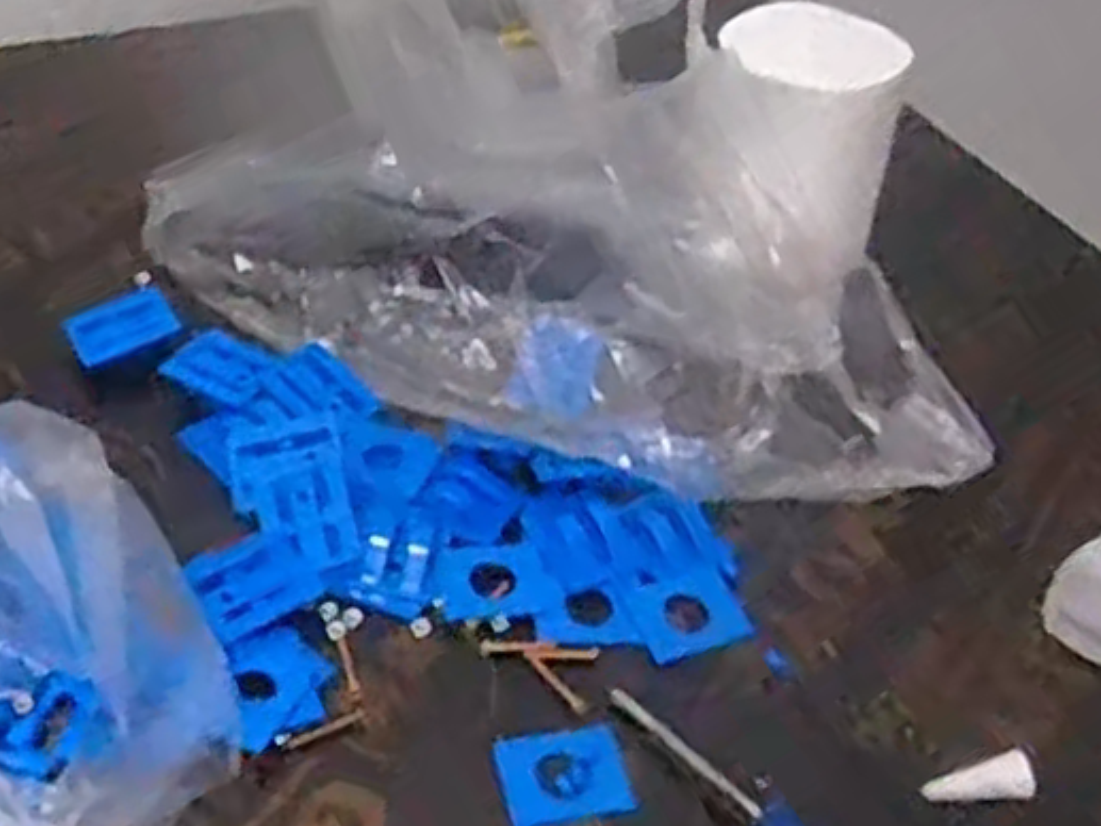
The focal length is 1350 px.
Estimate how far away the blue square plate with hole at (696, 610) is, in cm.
50.7
